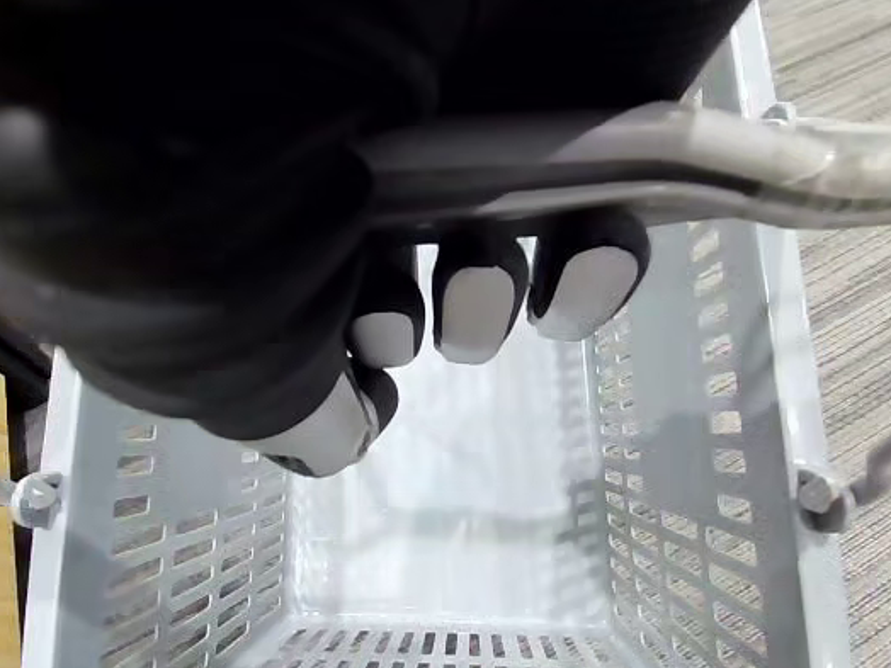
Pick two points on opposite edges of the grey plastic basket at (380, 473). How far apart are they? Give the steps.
Real span ~ 22.7 cm
Endpoints: (63, 473), (794, 473)
Span in the image = 794 - 63 = 731 px
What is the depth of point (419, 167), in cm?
6.4
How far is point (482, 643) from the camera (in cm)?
29.2
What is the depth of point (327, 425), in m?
0.091
